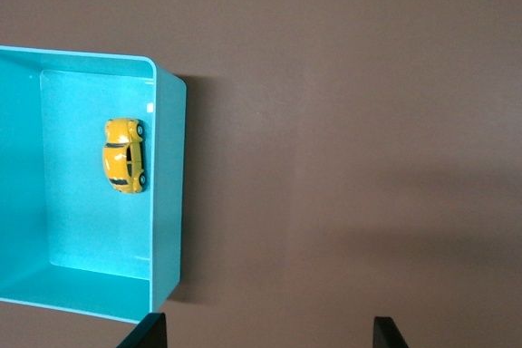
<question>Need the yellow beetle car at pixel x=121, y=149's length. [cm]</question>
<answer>approx. 10.2 centimeters</answer>
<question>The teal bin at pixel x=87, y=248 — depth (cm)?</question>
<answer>approx. 54.7 centimeters</answer>
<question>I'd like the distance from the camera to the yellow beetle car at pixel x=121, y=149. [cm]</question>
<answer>approx. 46.6 centimeters</answer>
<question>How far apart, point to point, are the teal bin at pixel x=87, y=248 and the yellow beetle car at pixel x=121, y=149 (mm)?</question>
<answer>approx. 188 millimeters</answer>
